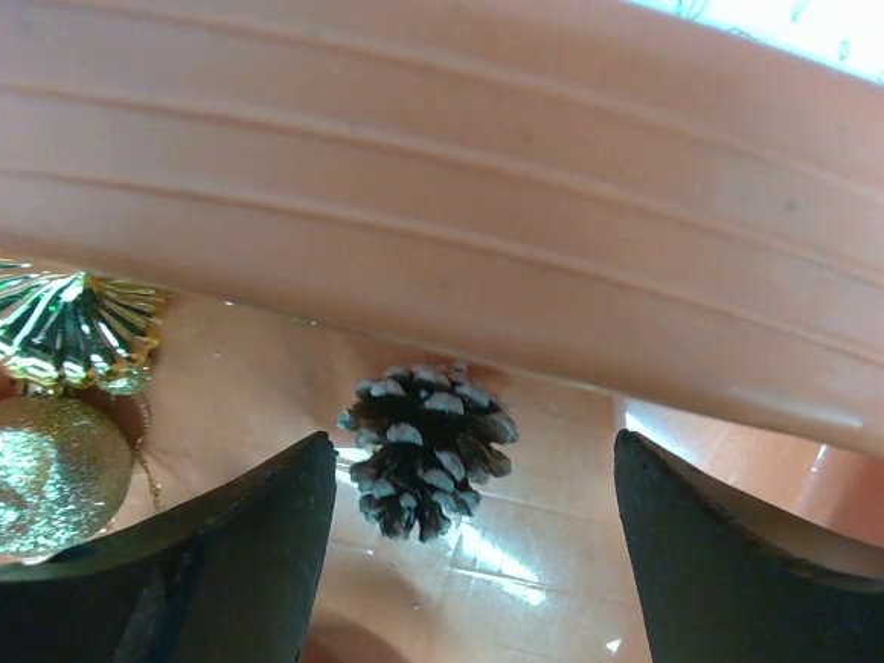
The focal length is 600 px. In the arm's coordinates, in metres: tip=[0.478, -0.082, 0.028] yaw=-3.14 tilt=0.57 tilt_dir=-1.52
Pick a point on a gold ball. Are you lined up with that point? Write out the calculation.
Gold ball: at (57, 456)
Where the gripper would land: (471, 450)
Offset right in the image ≈ -0.091 m
Offset up in the image ≈ 0.006 m
Image right, in the arm's axes = (cos(yaw), sin(yaw)) = (cos(-3.14), sin(-3.14)) = (-1.000, -0.002)
Image up, in the arm's axes = (-sin(yaw), cos(yaw)) = (0.002, -1.000)
Move = offset right * image right + offset up * image up = -0.091 * (-1.000, -0.002) + 0.006 * (0.002, -1.000) = (0.091, -0.006) m
Goal = tip + move = (0.478, -0.082) + (0.091, -0.006) = (0.569, -0.088) m
Distance to move = sqrt(0.091^2 + (-0.006)^2) = 0.091 m
Lined up (within 0.02 m)? 0.091 >= 0.02, so no
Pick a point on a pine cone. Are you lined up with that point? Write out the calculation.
Pine cone: at (430, 425)
Where the gripper would land: (471, 450)
Offset right in the image ≈ -0.008 m
Offset up in the image ≈ 0.013 m
Image right, in the arm's axes = (cos(yaw), sin(yaw)) = (cos(-3.14), sin(-3.14)) = (-1.000, -0.002)
Image up, in the arm's axes = (-sin(yaw), cos(yaw)) = (0.002, -1.000)
Move = offset right * image right + offset up * image up = -0.008 * (-1.000, -0.002) + 0.013 * (0.002, -1.000) = (0.008, -0.013) m
Goal = tip + move = (0.478, -0.082) + (0.008, -0.013) = (0.486, -0.095) m
Distance to move = sqrt(0.008^2 + (-0.013)^2) = 0.015 m
Lined up (within 0.02 m)? 0.015 < 0.02, so yes
